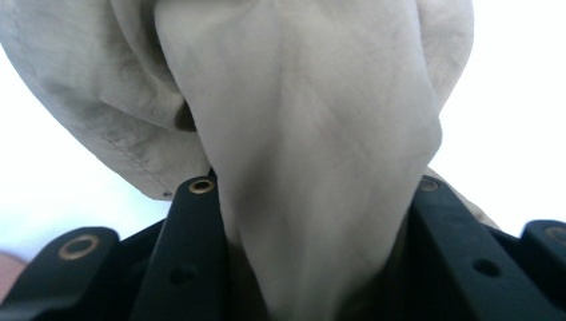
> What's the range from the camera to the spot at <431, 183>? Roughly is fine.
3 inches.
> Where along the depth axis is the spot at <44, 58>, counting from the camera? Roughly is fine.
3 inches.
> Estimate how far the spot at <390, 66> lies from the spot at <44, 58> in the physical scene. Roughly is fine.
4 inches.
